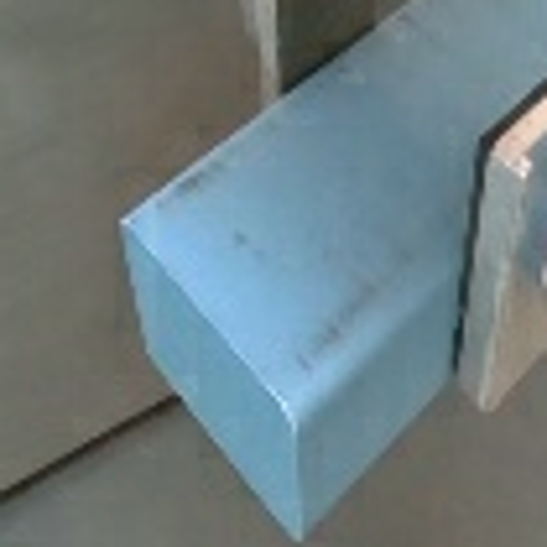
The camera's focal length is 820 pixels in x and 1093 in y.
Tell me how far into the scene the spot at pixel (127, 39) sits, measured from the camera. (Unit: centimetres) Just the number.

32.8

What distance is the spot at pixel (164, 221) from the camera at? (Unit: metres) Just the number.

0.140

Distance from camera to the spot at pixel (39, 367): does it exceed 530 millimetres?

No.

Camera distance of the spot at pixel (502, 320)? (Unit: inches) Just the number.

5.0

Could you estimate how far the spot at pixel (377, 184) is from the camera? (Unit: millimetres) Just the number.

140

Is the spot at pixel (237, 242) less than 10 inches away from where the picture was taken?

Yes.

